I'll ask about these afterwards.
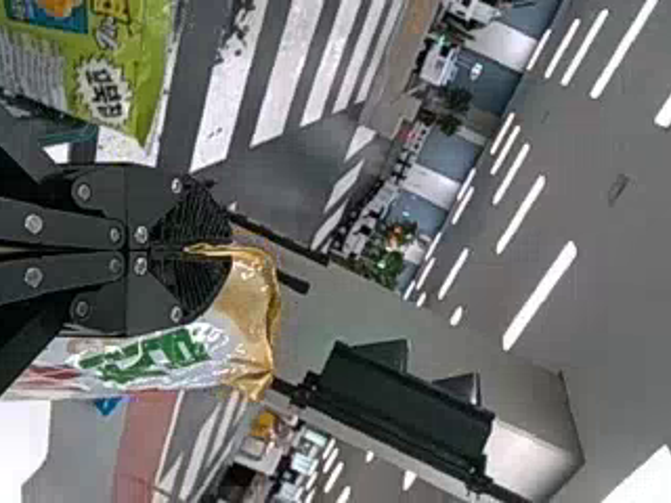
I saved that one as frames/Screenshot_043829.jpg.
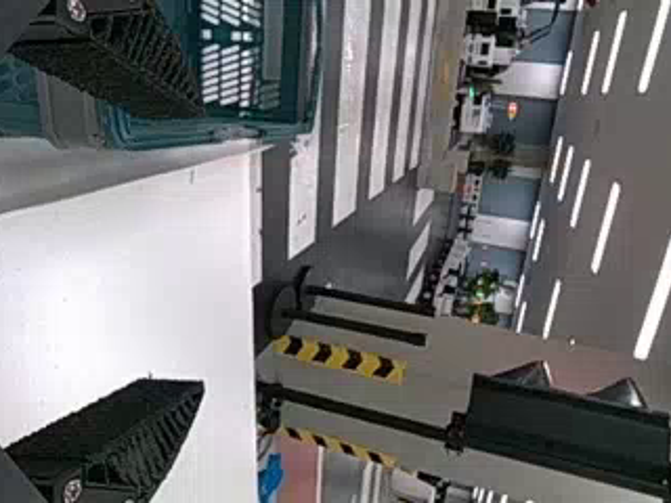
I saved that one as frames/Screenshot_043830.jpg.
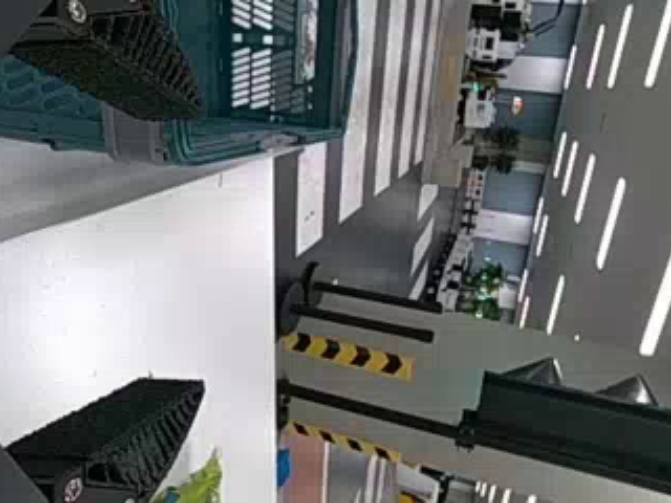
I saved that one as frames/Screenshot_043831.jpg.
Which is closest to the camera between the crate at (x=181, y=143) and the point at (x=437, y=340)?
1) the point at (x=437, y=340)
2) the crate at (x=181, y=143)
2
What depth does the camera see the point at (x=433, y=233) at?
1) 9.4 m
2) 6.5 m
1
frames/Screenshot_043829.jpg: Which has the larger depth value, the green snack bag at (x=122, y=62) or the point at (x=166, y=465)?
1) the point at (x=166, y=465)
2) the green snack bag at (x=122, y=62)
1
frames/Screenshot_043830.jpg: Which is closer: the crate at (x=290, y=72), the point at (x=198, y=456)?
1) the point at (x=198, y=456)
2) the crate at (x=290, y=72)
2
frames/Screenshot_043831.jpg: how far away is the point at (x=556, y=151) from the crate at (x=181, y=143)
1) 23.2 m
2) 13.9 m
2
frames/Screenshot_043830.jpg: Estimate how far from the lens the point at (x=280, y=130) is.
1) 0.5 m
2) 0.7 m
1
